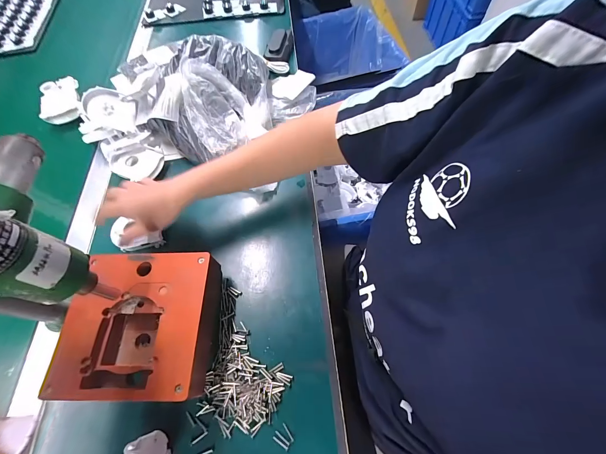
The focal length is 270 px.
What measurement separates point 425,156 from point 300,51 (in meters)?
1.000

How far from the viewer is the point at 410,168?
0.264 meters

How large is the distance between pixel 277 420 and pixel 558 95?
0.374 meters

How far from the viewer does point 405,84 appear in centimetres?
26.2

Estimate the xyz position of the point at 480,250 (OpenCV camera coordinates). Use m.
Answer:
(0.124, 0.016, 0.190)

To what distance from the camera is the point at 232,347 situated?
1.112ft

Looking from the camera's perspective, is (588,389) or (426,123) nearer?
(588,389)

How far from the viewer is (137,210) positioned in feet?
1.104

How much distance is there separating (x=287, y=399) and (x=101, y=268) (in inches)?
10.48

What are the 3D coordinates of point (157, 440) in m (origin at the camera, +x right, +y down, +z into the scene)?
(-0.157, 0.232, 0.295)

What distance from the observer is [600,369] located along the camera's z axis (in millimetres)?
136

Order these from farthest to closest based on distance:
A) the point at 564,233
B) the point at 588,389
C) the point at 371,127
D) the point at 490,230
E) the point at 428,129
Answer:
the point at 371,127
the point at 428,129
the point at 490,230
the point at 564,233
the point at 588,389

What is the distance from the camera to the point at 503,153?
0.181 meters

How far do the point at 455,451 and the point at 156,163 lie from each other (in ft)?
1.689

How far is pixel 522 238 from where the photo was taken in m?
0.173

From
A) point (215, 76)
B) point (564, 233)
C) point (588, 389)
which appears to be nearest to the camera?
point (588, 389)

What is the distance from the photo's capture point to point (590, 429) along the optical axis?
12.9cm

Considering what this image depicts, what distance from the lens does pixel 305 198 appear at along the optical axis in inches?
17.34

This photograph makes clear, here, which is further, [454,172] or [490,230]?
[454,172]

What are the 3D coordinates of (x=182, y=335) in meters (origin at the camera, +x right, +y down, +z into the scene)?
(-0.130, 0.117, 0.293)

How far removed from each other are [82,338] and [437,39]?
187.0 cm

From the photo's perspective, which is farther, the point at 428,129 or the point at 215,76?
the point at 215,76
